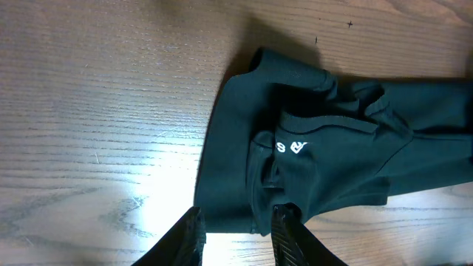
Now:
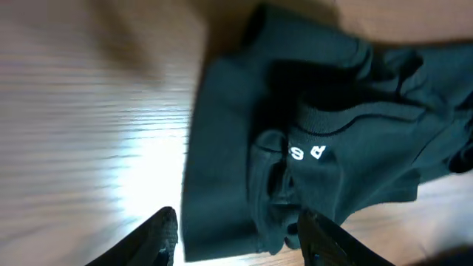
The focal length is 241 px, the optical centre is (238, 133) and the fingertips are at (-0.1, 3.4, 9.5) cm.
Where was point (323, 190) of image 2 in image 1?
[301, 180]
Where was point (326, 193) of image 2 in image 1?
[303, 183]
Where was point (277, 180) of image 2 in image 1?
[267, 170]
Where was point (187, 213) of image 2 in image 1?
[200, 194]
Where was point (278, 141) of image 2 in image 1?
[270, 140]
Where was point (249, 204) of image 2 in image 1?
[247, 189]
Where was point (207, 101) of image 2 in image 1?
[221, 108]
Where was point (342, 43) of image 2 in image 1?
[315, 74]
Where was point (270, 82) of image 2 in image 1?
[267, 98]
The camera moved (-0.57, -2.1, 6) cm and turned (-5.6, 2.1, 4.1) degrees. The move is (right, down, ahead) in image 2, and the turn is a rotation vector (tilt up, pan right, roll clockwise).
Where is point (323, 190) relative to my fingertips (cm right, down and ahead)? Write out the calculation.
Match in image 1: (301, 180)
Lens distortion: small
With the camera's turn undone = (301, 180) rotated by (5.6, -2.1, -4.1) degrees = (293, 151)
Parallax in y = 151 - 190 = -39 px
Pixels from centre = 151 - 133 = 18 px
Depth = (focal length × move down - pixels from centre × move ahead) / parallax = (241 × (-2.1) - 18 × 6) / (-39) = (-506.1 - 108) / (-39) = -614.1 / (-39) = 15.7 cm
Right of the camera = (x - centre x) × depth / focal length = (323 - 238) × 15.7 / 241 = 5.5 cm
Down from the camera = (y - centre y) × depth / focal length = (190 - 133) × 15.7 / 241 = 3.7 cm
From the fingertips = (right, down, depth) - fingertips = (5.5, 3.7, 15.7) - (-0.1, 3.4, 9.5) = (5.6, 0.3, 6.2) cm
Is that point where the fingertips would close? no
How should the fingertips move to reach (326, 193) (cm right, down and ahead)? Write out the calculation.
Match in image 1: (303, 183)
Lens distortion: small
With the camera's turn undone = (303, 183) rotated by (5.6, -2.1, -4.1) degrees = (295, 154)
Parallax in y = 154 - 193 = -39 px
Pixels from centre = 154 - 133 = 21 px
Depth = (focal length × move down - pixels from centre × move ahead) / parallax = (241 × (-2.1) - 21 × 6) / (-39) = (-506.1 - 126) / (-39) = -632.1 / (-39) = 16.2 cm
Right of the camera = (x - centre x) × depth / focal length = (326 - 238) × 16.2 / 241 = 5.9 cm
Down from the camera = (y - centre y) × depth / focal length = (193 - 133) × 16.2 / 241 = 4.0 cm
From the fingertips = (right, down, depth) - fingertips = (5.9, 4.0, 16.2) - (-0.1, 3.4, 9.5) = (6.0, 0.6, 6.7) cm
Is that point where the fingertips would close? no
